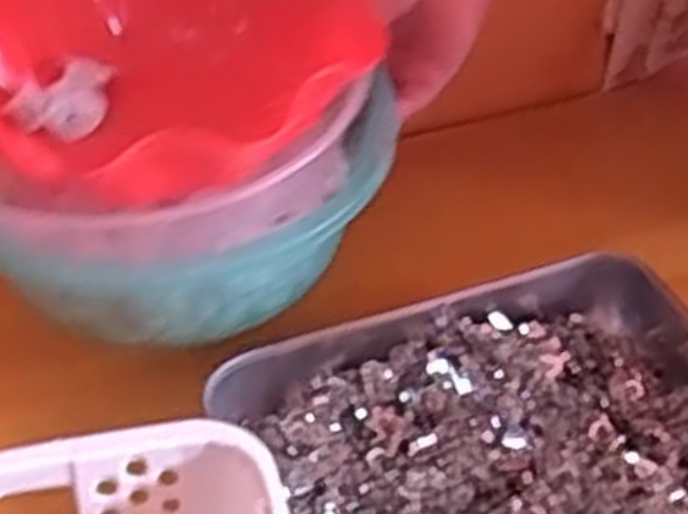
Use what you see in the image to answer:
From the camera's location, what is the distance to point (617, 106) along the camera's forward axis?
877 millimetres

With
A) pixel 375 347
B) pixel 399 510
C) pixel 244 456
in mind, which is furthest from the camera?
pixel 375 347

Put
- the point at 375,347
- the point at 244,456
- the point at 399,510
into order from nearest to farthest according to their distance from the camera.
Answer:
1. the point at 244,456
2. the point at 399,510
3. the point at 375,347

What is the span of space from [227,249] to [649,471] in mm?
231

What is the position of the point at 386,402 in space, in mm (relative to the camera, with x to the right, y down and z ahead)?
(22, 72, 578)

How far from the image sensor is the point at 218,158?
1.725 ft

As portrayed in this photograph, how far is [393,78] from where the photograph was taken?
0.656 metres

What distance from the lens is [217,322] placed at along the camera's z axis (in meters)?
0.596

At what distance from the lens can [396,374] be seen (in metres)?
0.590

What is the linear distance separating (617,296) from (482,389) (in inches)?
4.09

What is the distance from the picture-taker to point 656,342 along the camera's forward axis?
617mm

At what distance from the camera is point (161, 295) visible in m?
0.573

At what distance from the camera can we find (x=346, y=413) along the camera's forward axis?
0.578 meters

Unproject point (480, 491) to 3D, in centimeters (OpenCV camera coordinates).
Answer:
(6.4, 10.9, 54.1)

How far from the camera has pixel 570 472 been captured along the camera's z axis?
21.44 inches

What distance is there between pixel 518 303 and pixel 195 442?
257mm

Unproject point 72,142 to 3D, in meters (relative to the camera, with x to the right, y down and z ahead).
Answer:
(-0.139, -0.060, 0.614)

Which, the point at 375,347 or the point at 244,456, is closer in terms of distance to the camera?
the point at 244,456

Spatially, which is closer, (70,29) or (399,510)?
(399,510)

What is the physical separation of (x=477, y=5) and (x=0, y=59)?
0.253 m

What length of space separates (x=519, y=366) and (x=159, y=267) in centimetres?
18.7

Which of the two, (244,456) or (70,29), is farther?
(70,29)

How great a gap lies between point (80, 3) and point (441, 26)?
0.203 metres
